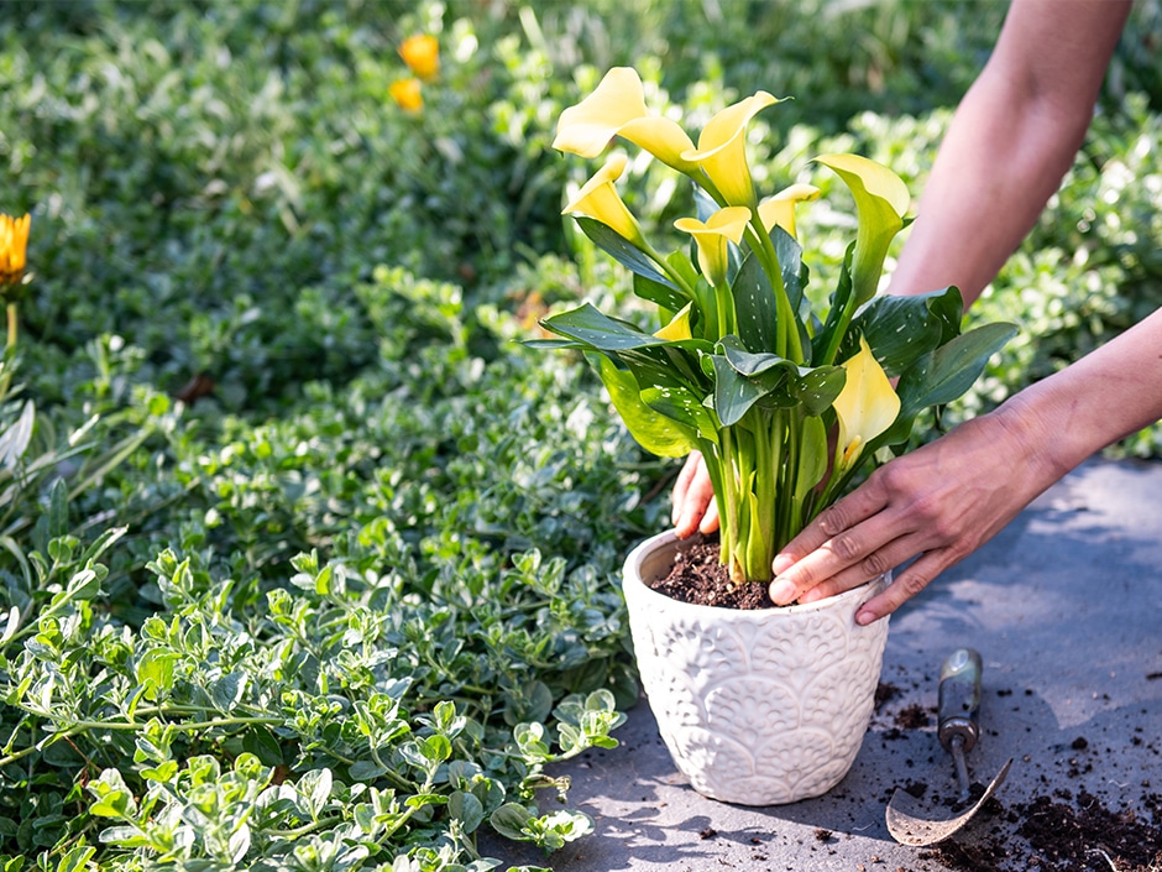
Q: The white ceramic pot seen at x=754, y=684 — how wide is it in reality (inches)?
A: 6.6 in
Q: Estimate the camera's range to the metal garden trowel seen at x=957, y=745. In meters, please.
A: 1.051 m
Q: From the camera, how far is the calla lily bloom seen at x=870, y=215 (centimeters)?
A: 97.7 cm
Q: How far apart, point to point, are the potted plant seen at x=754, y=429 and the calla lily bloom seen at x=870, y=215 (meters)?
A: 0.145 m
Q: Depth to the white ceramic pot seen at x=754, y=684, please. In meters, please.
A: 0.993 m
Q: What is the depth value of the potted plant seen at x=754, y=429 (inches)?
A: 39.8 in
